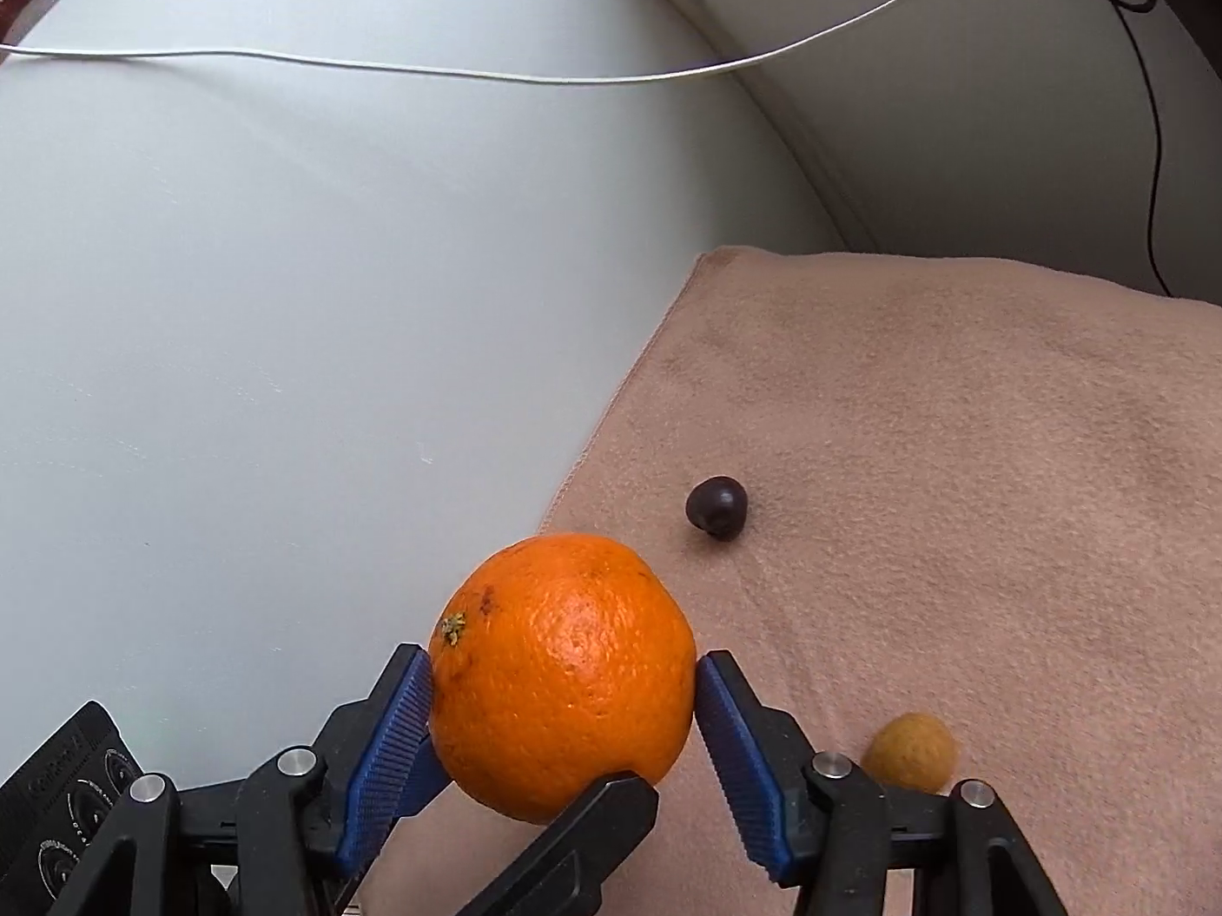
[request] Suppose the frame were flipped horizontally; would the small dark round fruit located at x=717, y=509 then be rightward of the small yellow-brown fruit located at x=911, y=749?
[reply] yes
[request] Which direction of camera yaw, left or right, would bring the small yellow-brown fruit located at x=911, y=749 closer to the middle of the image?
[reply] right
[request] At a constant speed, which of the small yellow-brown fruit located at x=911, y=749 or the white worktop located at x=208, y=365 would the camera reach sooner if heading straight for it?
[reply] the small yellow-brown fruit
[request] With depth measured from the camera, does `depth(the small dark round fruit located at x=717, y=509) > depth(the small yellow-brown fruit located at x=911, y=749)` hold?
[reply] yes
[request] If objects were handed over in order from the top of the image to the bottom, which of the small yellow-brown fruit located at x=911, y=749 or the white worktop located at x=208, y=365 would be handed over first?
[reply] the white worktop
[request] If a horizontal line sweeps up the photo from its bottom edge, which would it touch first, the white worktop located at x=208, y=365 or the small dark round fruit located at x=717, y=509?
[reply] the small dark round fruit
